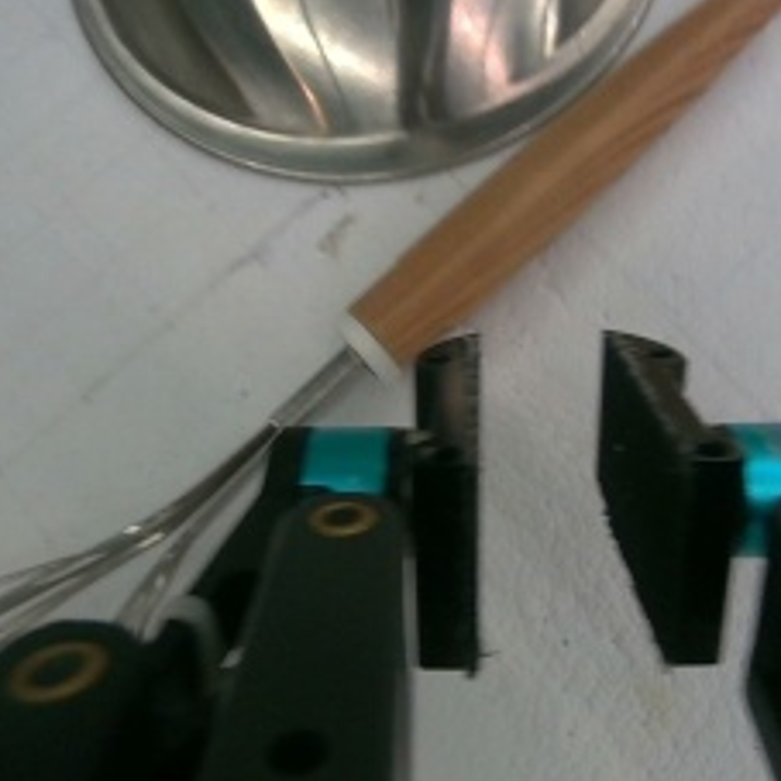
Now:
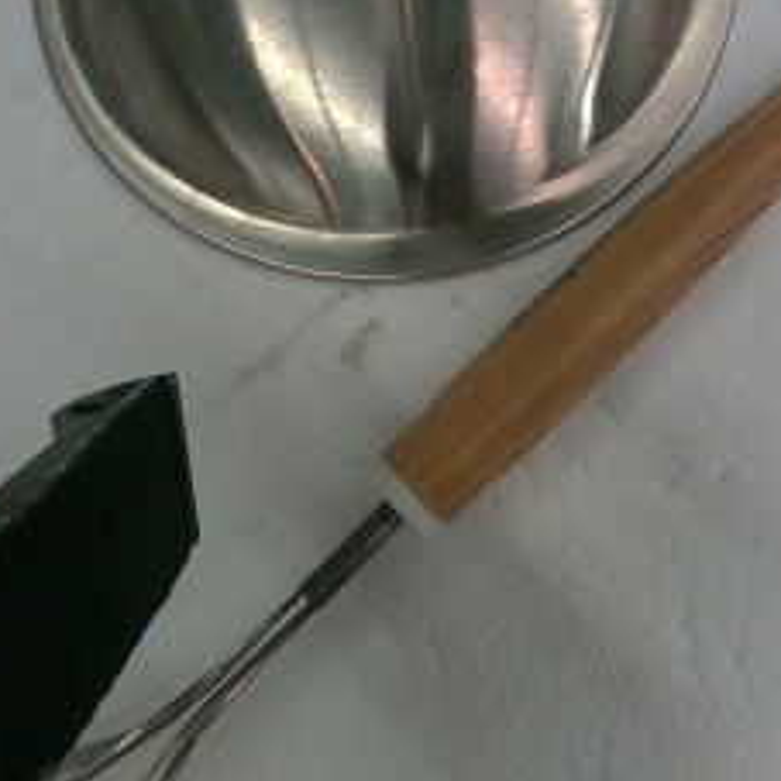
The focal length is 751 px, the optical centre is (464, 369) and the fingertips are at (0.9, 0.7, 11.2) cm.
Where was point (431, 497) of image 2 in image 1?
[384, 334]
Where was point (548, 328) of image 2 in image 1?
[488, 196]
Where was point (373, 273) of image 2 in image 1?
[350, 173]
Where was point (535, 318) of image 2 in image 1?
[478, 191]
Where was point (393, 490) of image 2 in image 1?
[354, 334]
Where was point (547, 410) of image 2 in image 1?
[490, 267]
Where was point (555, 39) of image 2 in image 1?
out of view
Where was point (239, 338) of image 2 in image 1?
[230, 233]
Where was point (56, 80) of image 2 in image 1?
[82, 21]
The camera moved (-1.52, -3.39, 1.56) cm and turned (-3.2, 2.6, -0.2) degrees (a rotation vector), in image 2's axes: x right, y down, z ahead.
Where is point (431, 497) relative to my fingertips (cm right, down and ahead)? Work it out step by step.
Same point in image 1: (384, 334)
Lens distortion: small
With the camera's turn undone = (384, 334) rotated by (3.2, -2.6, 0.2) degrees = (349, 291)
Parallax in y = 291 - 497 = -206 px
Pixels from centre = 291 - 369 = -78 px
Depth = (focal length × move down - pixels from centre × move ahead) / parallax = (751 × (-3.39) - (-78) × 1.56) / (-206) = (-2545.89 - (-121.68)) / (-206) = -2424.21 / (-206) = 11.8 cm
Right of the camera = (x - centre x) × depth / focal length = (431 - 464) × 11.8 / 751 = -0.5 cm
Down from the camera = (y - centre y) × depth / focal length = (497 - 369) × 11.8 / 751 = 2.0 cm
Offset = (right, down, depth) - fingertips = (-0.5, 2.0, 11.8) - (0.9, 0.7, 11.2) = (-1.4, 1.3, 0.6) cm
Between the fingers? maybe
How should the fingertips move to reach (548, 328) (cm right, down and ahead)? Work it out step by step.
Same point in image 1: (488, 196)
Lens distortion: small
With the camera's turn undone = (488, 196) rotated by (3.2, -2.6, 0.2) degrees = (455, 151)
Parallax in y = 151 - 328 = -177 px
Pixels from centre = 151 - 369 = -218 px
Depth = (focal length × move down - pixels from centre × move ahead) / parallax = (751 × (-3.39) - (-218) × 1.56) / (-177) = (-2545.89 - (-340.08)) / (-177) = -2205.81 / (-177) = 12.5 cm
Right of the camera = (x - centre x) × depth / focal length = (548 - 464) × 12.5 / 751 = 1.4 cm
Down from the camera = (y - centre y) × depth / focal length = (328 - 369) × 12.5 / 751 = -0.7 cm
Offset = (right, down, depth) - fingertips = (1.4, -0.7, 12.5) - (0.9, 0.7, 11.2) = (0.5, -1.4, 1.3) cm
Between the fingers? no
